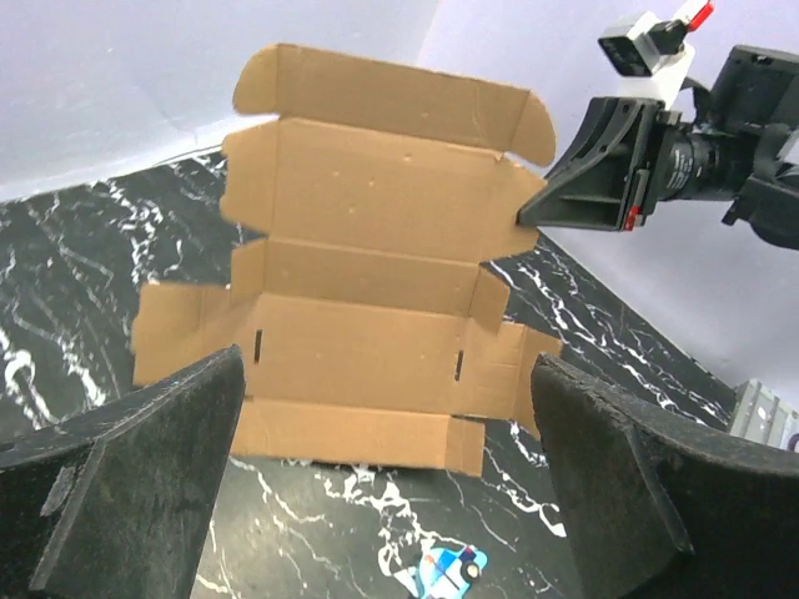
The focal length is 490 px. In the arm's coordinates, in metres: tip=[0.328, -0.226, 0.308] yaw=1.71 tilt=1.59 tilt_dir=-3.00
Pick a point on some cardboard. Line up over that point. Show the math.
Cardboard: pixel (383, 186)
Where the gripper would land: (249, 576)
Error right in the image ≈ 0.026 m
Error up in the image ≈ 0.212 m
Image right, in the arm's axes = (cos(yaw), sin(yaw)) = (cos(1.71), sin(1.71)) = (-0.139, 0.990)
Image up, in the arm's axes = (-sin(yaw), cos(yaw)) = (-0.990, -0.139)
Move = error right * image right + error up * image up = 0.026 * (-0.139, 0.990) + 0.212 * (-0.990, -0.139) = (-0.213, -0.004) m
New position = tip + move = (0.328, -0.226) + (-0.213, -0.004) = (0.115, -0.230) m
Length of the move = sqrt((-0.213)^2 + (-0.004)^2) = 0.213 m
Lined up before the move (within 0.02 m)? 0.213 >= 0.02, so no
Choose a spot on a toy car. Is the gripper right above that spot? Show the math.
Toy car: pixel (447, 573)
Where the gripper would land: (249, 576)
Error right in the image ≈ 0.152 m
Error up in the image ≈ 0.010 m
Image right, in the arm's axes = (cos(yaw), sin(yaw)) = (cos(1.71), sin(1.71)) = (-0.139, 0.990)
Image up, in the arm's axes = (-sin(yaw), cos(yaw)) = (-0.990, -0.139)
Move = error right * image right + error up * image up = 0.152 * (-0.139, 0.990) + 0.010 * (-0.990, -0.139) = (-0.031, 0.149) m
New position = tip + move = (0.328, -0.226) + (-0.031, 0.149) = (0.297, -0.077) m
Length of the move = sqrt((-0.031)^2 + 0.149^2) = 0.152 m
Lined up (within 0.02 m)? 0.152 >= 0.02, so no
